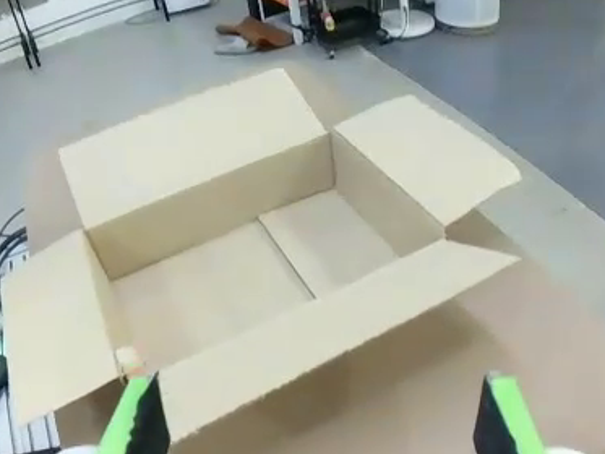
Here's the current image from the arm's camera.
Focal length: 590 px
How far back from the lens is the spot at pixel [576, 122]? Roughly is fine. Answer in a sentence.
In camera coordinates, the spot at pixel [576, 122] has a depth of 96 in.
The spot at pixel [221, 401] is how far from the camera? Roughly is fine. Answer in a sentence.
The z-distance from the camera to the spot at pixel [221, 401] is 17 in.
Depth of the spot at pixel [51, 62] from the viewer? Roughly is fine. Answer in a sentence.
The distance between the camera and the spot at pixel [51, 62] comes out to 145 in.
How much distance separates the camera from the spot at pixel [127, 338]? Roughly is fine. Answer in a sentence.
The spot at pixel [127, 338] has a depth from the camera of 25 in.
